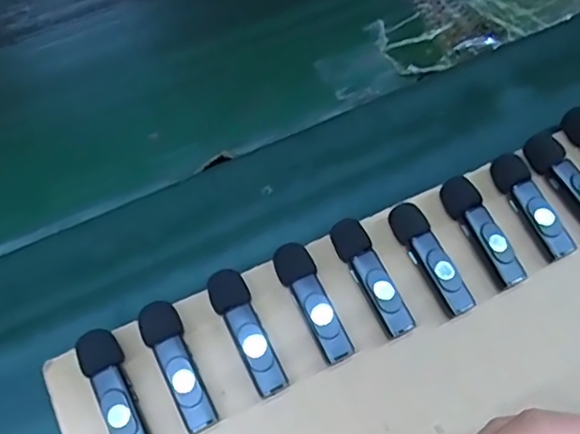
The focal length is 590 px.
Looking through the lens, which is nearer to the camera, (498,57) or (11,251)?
(11,251)

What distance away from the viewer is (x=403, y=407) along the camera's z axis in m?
0.29

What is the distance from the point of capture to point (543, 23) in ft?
1.40

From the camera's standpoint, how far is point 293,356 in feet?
0.98

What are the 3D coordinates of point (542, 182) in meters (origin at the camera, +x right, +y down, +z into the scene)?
(0.146, -0.020, 0.343)

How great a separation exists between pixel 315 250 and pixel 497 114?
0.489 feet

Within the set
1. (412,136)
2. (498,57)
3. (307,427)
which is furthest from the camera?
(498,57)

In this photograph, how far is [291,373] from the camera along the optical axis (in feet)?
0.97

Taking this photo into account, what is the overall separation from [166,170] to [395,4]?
0.669 ft

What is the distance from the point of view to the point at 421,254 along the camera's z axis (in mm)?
309

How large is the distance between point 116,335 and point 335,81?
21.2cm

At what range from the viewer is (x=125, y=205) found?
0.35 meters

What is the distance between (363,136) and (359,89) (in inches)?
1.80

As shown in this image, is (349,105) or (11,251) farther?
(349,105)

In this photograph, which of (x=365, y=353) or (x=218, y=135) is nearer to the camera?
(x=365, y=353)

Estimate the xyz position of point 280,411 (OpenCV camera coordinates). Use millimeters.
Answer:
(-5, 93, 285)

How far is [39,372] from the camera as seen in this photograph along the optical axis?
0.29 m

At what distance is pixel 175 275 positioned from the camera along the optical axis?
0.32 meters

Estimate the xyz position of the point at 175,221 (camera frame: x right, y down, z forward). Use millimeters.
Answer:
(-65, 3, 338)

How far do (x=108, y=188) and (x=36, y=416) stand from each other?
14.4 centimetres

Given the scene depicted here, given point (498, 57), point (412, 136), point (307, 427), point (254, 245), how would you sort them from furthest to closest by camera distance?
1. point (498, 57)
2. point (412, 136)
3. point (254, 245)
4. point (307, 427)

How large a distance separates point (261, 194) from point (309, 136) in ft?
0.17

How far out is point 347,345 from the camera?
11.48 inches
